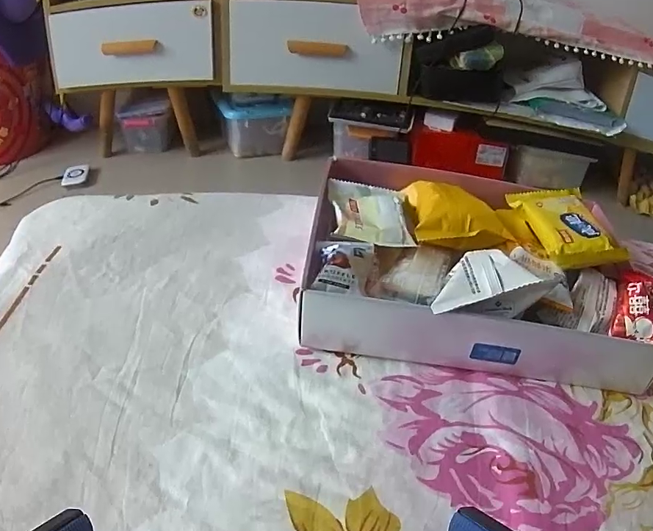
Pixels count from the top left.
(1) In this picture, how far from the camera is the flowered cloth at x=141, y=387?
Solution: 31.4 cm
(2) How much greater is the camera distance to point x=165, y=202 than to point x=277, y=426?
Solution: 18.4 cm
(3) what is distance of point x=334, y=252 to the camera
Solution: 35.5 cm
(4) I'd like the distance from the camera to point x=593, y=300.
Solution: 34.9 cm
(5) does the camera sit more than 41 cm from point x=416, y=519
(yes/no)
Solution: No
